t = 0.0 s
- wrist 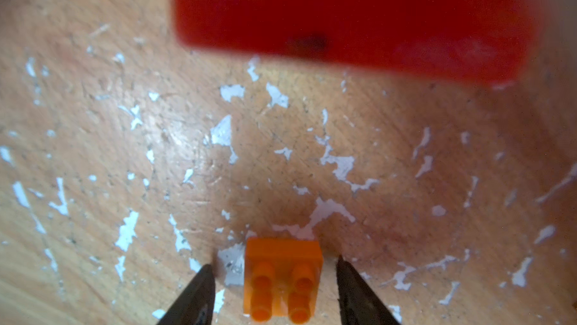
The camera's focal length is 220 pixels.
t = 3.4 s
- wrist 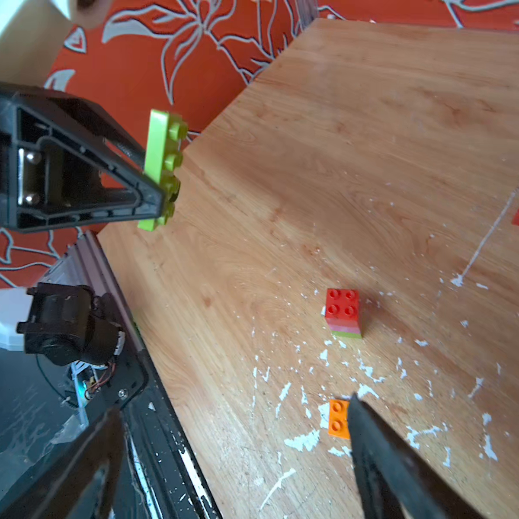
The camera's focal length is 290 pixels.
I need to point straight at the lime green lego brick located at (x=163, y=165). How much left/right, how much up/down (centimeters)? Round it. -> 4 centimeters left / 6 centimeters up
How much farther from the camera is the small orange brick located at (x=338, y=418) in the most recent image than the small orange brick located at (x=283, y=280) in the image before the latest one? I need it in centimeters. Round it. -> 21 centimeters
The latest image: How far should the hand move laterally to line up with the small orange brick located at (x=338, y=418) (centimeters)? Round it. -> 10 centimeters right
